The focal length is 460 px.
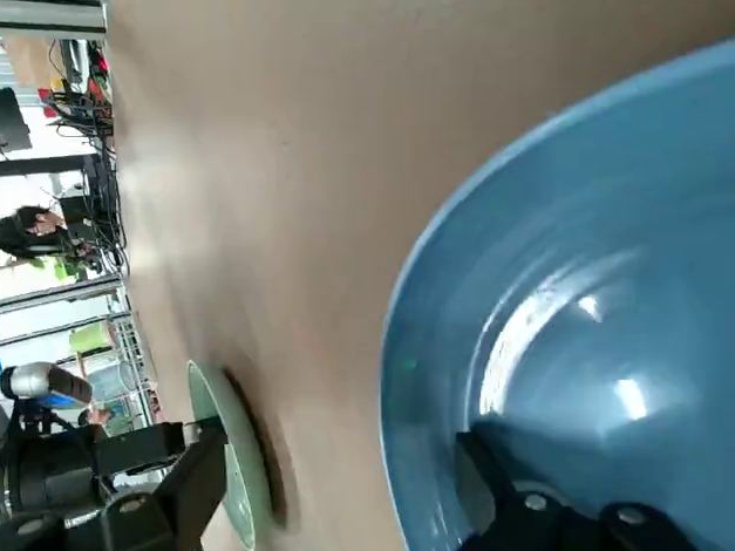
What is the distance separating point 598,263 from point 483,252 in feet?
0.083

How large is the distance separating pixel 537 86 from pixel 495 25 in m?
0.020

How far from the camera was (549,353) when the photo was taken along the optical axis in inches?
4.53

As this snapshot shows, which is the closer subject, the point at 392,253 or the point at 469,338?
the point at 469,338

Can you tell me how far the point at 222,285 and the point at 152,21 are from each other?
0.231 m

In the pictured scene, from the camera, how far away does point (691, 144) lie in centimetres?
7.4

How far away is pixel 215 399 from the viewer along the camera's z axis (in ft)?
1.351

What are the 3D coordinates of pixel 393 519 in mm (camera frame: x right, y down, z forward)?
(12, 117, 214)

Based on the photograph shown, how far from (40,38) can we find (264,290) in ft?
1.580

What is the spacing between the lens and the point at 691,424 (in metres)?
0.093

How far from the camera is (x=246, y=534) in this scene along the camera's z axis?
436 millimetres

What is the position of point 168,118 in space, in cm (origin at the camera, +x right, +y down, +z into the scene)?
(-18.4, -14.4, 41.7)

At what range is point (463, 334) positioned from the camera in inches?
4.98

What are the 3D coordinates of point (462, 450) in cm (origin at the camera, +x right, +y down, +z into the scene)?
(2.7, 5.0, 13.0)

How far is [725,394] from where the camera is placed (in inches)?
3.41

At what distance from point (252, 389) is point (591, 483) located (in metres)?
0.313

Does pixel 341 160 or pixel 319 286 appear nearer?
pixel 341 160

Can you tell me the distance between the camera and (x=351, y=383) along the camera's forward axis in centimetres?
21.9

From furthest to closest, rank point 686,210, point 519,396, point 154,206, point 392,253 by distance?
point 154,206, point 392,253, point 519,396, point 686,210

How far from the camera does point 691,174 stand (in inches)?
3.04

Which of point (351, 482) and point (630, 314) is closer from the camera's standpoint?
point (630, 314)

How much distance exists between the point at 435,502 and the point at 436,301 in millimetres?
68

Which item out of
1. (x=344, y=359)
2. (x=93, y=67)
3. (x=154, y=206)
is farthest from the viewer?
(x=93, y=67)
